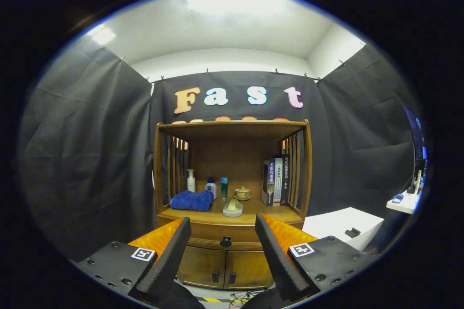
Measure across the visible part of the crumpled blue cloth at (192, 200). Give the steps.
True size: about 18.0 cm
Endpoints: (170, 200), (212, 200)
Size in pixels = 212 - 170 = 42 px
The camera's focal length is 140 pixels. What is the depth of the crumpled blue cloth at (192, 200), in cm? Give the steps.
Depth = focal length * true size / size in pixels = 140 * 18.0 / 42 = 60.0 cm
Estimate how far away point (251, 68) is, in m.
1.426
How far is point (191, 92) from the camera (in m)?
1.434
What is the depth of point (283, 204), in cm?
60.8
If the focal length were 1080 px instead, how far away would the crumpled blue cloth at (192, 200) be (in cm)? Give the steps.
Depth = focal length * true size / size in pixels = 1080 * 18.0 / 42 = 462.9 cm
